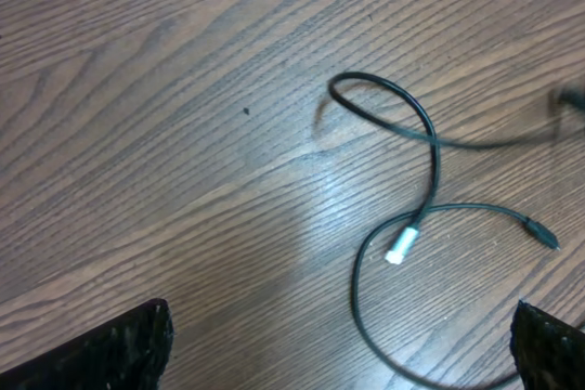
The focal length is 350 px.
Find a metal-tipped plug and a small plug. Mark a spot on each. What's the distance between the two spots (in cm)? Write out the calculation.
Metal-tipped plug: at (394, 256), depth ≈ 25.5 cm
Small plug: at (536, 229), depth ≈ 27.5 cm
Gap across the image ≈ 11.6 cm
Depth gap = 27.5 - 25.5 = 2.0 cm
Distance = sqrt(gap across the image^2 + depth gap^2) = sqrt(11.6^2 + 2.0^2) = 11.8 cm
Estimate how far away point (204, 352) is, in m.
0.233
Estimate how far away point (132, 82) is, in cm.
23.3
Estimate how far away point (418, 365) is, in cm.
25.7
